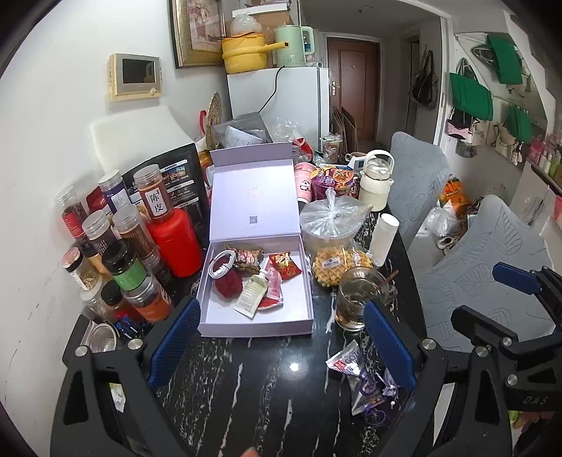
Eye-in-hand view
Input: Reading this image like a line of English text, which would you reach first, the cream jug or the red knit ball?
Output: the red knit ball
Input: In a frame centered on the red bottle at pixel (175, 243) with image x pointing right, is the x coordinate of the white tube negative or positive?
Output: positive
